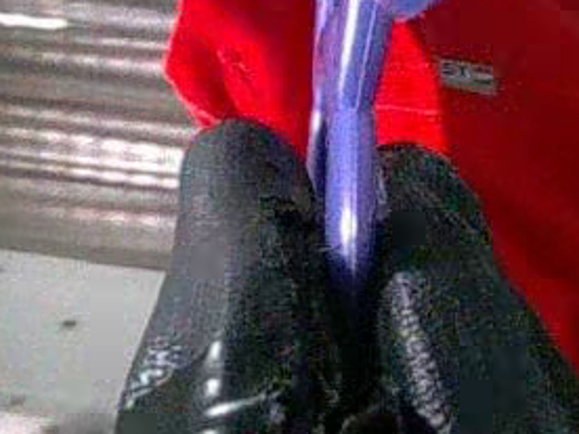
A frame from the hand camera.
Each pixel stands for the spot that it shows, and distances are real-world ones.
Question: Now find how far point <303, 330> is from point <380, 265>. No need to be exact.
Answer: They're about 1 cm apart.

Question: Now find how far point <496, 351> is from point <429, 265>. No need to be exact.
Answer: They're about 1 cm apart.

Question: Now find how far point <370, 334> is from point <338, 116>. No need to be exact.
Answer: They're about 2 cm apart.

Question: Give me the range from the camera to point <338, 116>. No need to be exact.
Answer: I'd say 8 cm.

